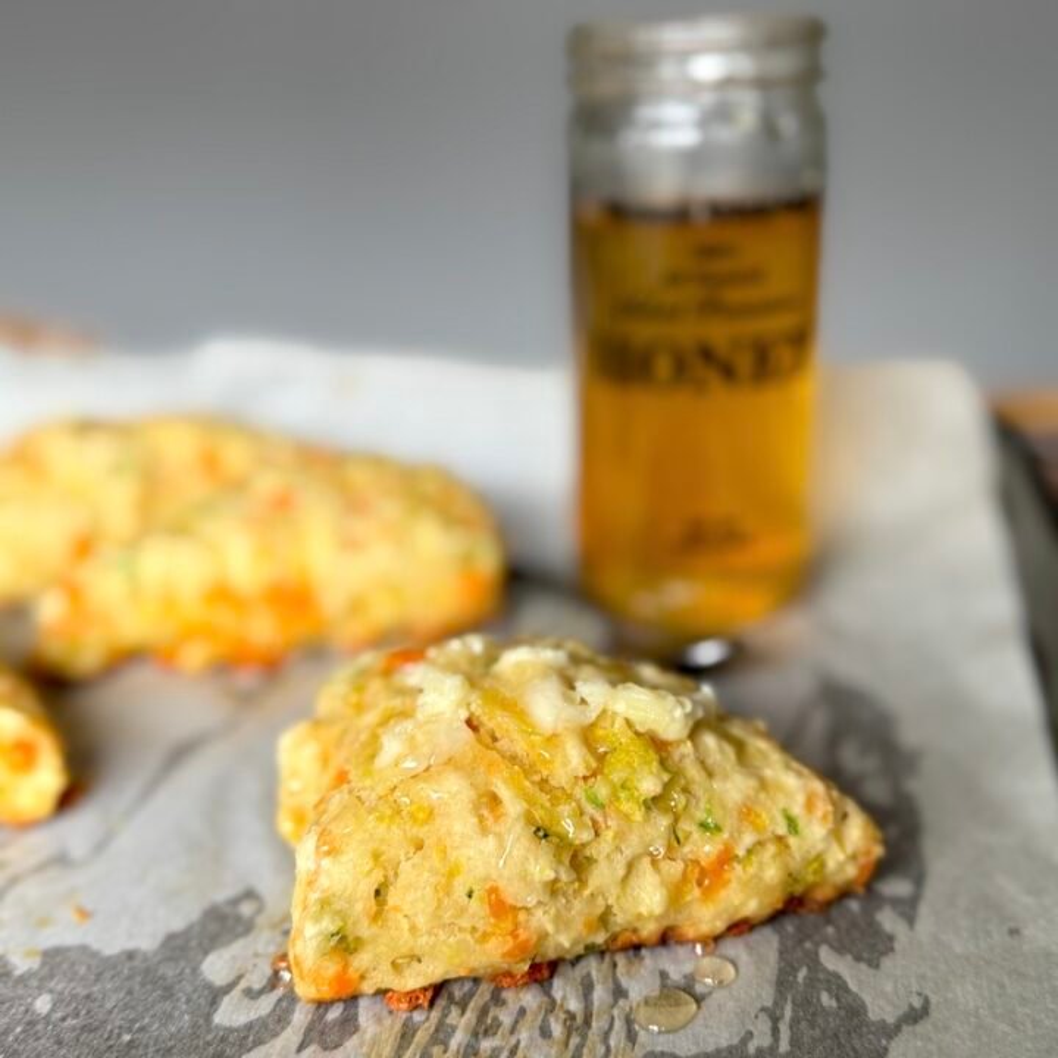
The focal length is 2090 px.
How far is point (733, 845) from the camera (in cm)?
36.1
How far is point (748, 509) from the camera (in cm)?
49.7
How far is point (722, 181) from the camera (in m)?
0.470
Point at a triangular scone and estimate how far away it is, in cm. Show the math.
Position in the image: (540, 817)
Edges: (279, 822), (857, 808)
Span in the image = √((857 - 279)² + (822 - 808)²) = 578 px
True span ≈ 9.9 cm
Depth = focal length · true span / span in the image = 2090 · 9.9 / 578 = 35.8 cm
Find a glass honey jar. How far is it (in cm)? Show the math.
Position in the image: (697, 315)
Edges: (692, 637), (697, 19)
Span in the image = √((697 - 692)² + (637 - 19)²) = 618 px
True span ≈ 14.0 cm
Depth = focal length · true span / span in the image = 2090 · 14.0 / 618 = 47.3 cm
